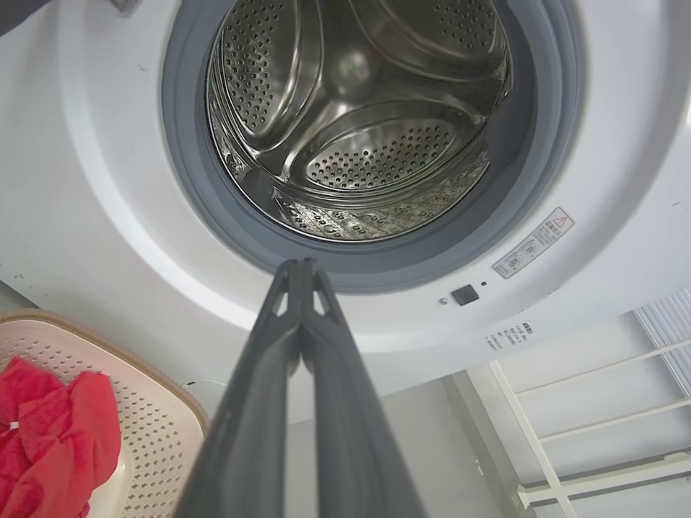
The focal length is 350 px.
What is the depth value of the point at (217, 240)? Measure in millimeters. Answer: 370 mm
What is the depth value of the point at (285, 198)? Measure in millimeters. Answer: 724 mm
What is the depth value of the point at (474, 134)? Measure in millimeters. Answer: 686 mm
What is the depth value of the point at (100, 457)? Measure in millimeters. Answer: 333 mm
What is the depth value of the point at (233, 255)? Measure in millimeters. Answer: 382 mm
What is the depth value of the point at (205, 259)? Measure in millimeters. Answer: 386 mm
